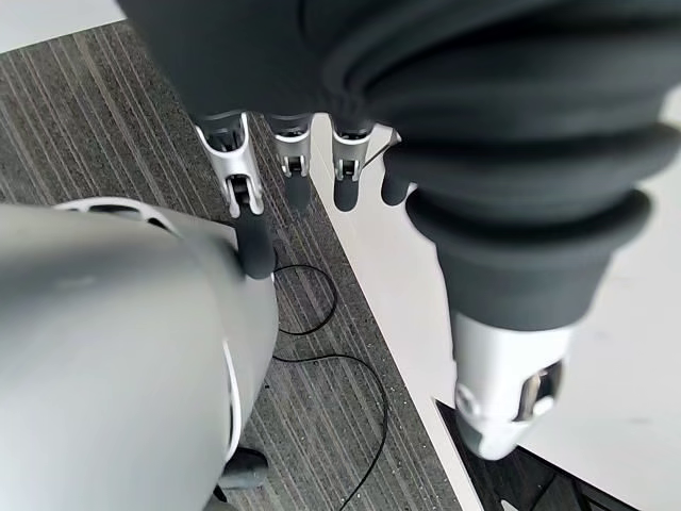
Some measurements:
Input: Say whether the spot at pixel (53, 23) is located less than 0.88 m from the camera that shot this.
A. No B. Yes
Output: B
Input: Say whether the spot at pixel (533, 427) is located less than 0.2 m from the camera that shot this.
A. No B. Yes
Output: A
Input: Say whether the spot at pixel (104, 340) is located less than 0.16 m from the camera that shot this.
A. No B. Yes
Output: B
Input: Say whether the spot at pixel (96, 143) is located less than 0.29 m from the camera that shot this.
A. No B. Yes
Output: A
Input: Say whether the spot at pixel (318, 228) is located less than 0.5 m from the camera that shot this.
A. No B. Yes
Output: A
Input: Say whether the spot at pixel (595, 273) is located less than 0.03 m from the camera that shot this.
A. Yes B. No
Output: B
